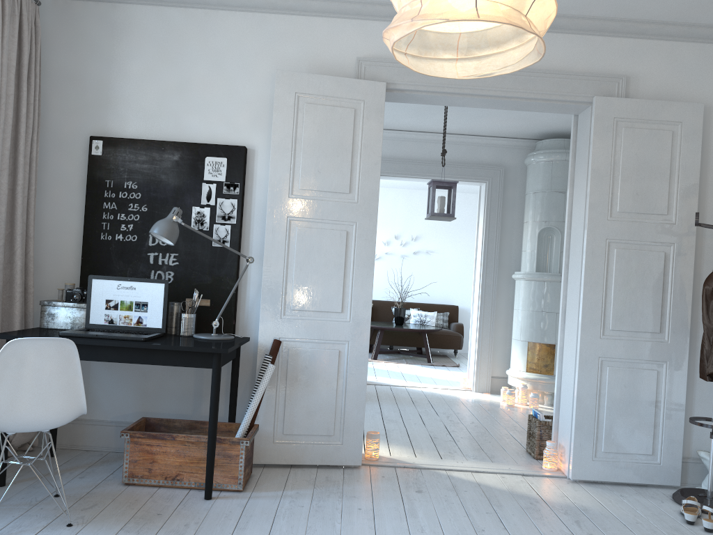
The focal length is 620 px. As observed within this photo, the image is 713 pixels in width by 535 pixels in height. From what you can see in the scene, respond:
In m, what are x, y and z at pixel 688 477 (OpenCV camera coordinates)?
(2.05, 1.22, 3.81)

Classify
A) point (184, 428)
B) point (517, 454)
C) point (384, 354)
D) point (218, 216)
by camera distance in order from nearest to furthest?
point (184, 428)
point (218, 216)
point (517, 454)
point (384, 354)

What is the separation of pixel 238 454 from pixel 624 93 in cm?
310

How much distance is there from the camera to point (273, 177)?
11.9ft

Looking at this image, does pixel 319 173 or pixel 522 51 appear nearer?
pixel 522 51

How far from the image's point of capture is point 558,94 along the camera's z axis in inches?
149

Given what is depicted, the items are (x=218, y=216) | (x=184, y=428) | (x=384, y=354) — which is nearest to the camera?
(x=184, y=428)

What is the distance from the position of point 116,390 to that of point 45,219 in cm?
114

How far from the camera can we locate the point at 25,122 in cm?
351

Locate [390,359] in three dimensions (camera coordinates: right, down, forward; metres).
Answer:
(0.51, 1.20, 9.19)

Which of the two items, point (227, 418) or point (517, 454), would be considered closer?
point (227, 418)

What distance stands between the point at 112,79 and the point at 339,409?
246cm

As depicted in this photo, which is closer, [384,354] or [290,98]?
[290,98]

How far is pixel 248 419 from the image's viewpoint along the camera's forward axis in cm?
337

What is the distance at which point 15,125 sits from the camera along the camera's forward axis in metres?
3.52

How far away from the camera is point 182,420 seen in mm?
3497

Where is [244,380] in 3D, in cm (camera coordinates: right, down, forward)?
(-69, 62, 380)

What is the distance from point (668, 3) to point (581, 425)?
2.49m

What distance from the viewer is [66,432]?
12.4ft

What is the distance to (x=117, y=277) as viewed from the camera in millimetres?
3415

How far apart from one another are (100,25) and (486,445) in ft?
12.5

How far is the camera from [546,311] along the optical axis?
20.5 ft

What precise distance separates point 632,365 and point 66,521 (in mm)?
3170
